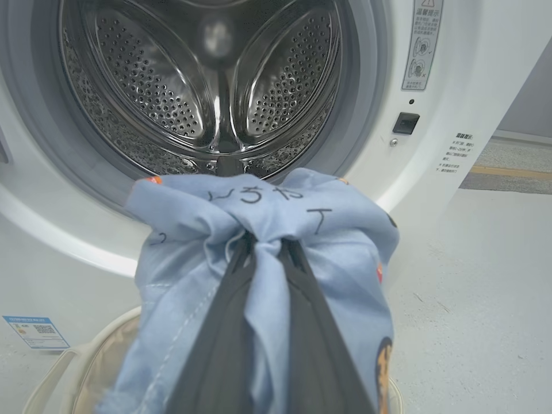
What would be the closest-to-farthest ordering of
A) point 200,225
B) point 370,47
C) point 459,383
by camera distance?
point 200,225, point 370,47, point 459,383

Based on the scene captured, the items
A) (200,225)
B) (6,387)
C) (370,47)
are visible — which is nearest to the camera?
(200,225)

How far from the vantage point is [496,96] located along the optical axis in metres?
0.264

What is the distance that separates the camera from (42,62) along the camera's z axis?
0.218 metres

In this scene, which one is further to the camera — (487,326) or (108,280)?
(487,326)

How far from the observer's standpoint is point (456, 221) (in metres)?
1.014

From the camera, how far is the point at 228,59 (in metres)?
0.541

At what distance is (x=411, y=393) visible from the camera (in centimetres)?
53.2

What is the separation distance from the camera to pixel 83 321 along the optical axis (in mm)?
398

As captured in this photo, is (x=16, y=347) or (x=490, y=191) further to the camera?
(x=490, y=191)

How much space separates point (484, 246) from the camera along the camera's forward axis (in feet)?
3.026

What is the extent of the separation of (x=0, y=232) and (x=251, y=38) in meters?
0.480

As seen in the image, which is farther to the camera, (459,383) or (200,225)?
(459,383)

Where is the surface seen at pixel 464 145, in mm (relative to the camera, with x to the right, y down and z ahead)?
(199, -65, 295)

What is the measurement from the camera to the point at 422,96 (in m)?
0.271

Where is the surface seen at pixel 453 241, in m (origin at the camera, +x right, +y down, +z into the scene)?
(0.580, 0.115, 0.922)

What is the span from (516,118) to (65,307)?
1.788m

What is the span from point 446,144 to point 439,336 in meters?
0.534

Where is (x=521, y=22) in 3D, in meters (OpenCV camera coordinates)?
(0.206, -0.155, 0.222)

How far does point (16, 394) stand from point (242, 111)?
2.044 ft

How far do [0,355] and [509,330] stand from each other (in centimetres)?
105.6

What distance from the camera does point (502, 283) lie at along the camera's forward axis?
802 millimetres

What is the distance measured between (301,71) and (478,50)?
0.384 meters
